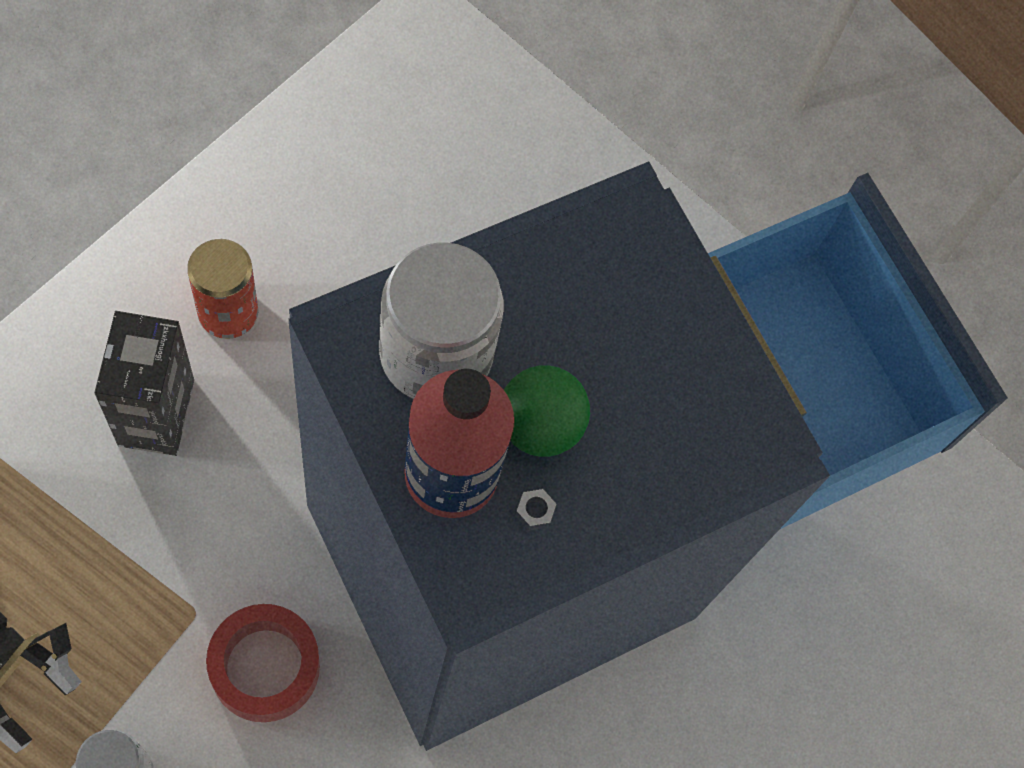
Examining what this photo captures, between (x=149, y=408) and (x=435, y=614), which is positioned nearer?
(x=435, y=614)

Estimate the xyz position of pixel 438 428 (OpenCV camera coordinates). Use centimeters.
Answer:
(-4.8, 2.9, 103.9)

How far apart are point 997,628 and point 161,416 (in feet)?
2.969

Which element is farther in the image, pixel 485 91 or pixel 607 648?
pixel 485 91

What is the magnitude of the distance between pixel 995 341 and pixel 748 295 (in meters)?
1.304

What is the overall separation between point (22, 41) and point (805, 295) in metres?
1.732

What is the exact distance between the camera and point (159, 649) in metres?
1.619

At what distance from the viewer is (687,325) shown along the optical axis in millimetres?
1238

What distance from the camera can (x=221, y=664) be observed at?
1.573 meters

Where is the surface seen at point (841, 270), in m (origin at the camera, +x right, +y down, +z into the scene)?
(0.330, -0.114, 1.598)

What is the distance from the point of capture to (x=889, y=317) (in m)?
1.545

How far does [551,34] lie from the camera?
2.909 meters

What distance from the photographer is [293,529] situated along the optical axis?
1.676 m

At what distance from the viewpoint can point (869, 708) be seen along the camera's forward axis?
1666 mm

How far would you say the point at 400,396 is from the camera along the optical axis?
47.08 inches

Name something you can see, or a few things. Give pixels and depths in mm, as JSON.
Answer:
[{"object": "bottle", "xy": [457, 442], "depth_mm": 1040}]

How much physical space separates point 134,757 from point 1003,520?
0.952 meters

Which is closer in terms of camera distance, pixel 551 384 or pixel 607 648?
pixel 551 384
